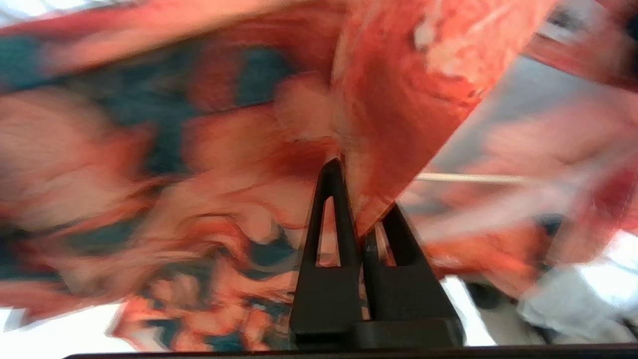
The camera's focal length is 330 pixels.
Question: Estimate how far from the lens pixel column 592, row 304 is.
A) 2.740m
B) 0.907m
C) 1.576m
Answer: B) 0.907m

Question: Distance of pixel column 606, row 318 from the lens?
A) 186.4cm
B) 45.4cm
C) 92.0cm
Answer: C) 92.0cm

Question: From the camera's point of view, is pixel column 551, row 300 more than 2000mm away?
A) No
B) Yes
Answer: A) No

